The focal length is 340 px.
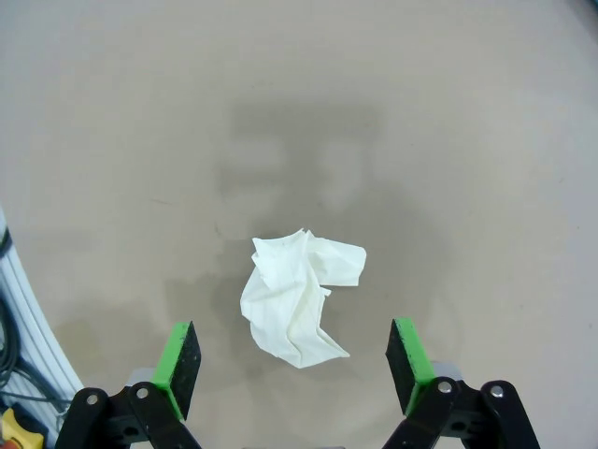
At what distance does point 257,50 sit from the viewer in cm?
16.5

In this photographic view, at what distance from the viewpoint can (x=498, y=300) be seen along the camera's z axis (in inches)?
7.40

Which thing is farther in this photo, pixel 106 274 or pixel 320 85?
pixel 106 274

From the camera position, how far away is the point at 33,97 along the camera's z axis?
16.9cm

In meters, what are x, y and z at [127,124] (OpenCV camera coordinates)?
(-0.099, -0.063, 0.173)

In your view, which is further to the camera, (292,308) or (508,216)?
(508,216)

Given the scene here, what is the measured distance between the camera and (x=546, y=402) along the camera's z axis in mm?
204

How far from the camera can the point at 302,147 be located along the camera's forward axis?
0.573 feet

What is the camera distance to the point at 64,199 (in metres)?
0.18

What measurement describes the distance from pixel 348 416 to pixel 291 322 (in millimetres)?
101

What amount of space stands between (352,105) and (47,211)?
0.670 ft

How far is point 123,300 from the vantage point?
0.632 ft

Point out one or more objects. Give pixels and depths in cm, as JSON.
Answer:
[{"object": "paper", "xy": [299, 298], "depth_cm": 15.7}]

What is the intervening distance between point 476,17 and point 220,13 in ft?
0.50

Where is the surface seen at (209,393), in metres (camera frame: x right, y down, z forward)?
(-0.059, 0.105, 0.203)

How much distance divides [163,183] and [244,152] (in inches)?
1.95

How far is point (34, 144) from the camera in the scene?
6.89 inches
